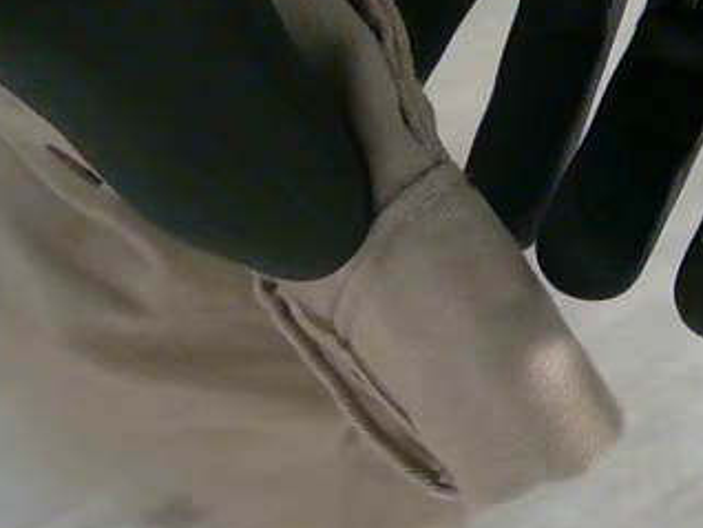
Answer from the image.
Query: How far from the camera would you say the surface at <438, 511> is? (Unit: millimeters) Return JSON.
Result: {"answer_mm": 578}
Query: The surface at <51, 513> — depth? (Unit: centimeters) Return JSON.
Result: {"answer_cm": 61.7}
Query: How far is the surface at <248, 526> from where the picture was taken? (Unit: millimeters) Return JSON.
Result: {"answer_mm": 594}
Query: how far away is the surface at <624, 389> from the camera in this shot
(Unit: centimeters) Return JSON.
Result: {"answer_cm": 58.8}
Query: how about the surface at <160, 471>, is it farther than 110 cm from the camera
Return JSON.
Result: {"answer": false}
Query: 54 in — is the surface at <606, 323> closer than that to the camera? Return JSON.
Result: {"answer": true}
